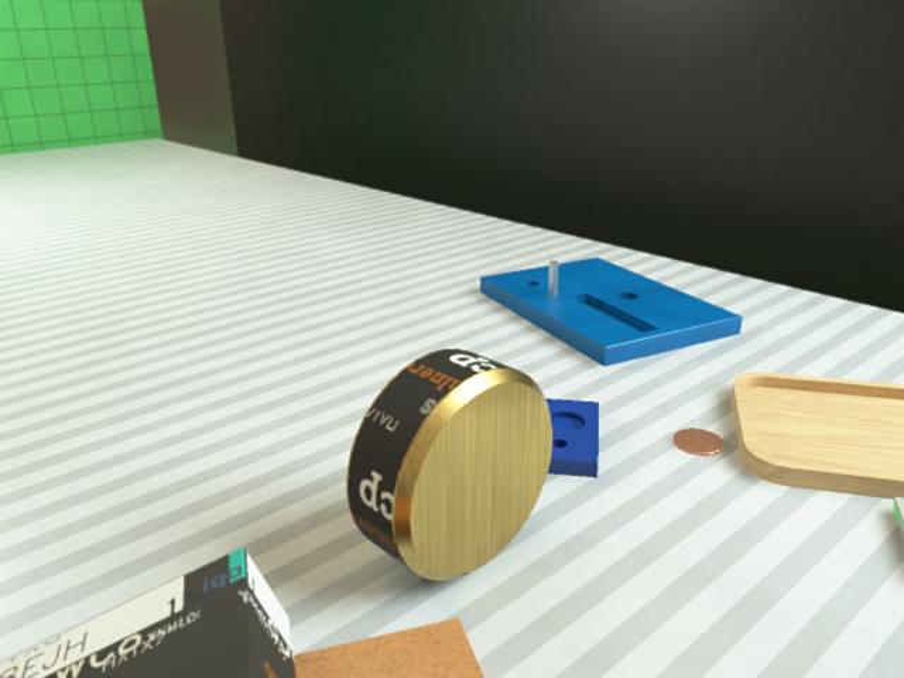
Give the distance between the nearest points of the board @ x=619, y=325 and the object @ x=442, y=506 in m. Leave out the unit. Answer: 0.16
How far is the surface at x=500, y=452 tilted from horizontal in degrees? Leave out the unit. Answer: 90
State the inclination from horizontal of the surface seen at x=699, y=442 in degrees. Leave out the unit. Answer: 0
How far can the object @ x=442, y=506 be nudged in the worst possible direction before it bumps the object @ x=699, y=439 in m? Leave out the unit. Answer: 0.10
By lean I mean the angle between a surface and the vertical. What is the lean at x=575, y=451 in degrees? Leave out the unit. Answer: 89
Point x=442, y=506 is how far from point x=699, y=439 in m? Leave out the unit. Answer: 0.18
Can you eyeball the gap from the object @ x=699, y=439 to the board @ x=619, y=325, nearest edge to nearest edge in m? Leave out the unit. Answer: 0.09
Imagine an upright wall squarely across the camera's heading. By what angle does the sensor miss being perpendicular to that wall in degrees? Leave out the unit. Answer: 68
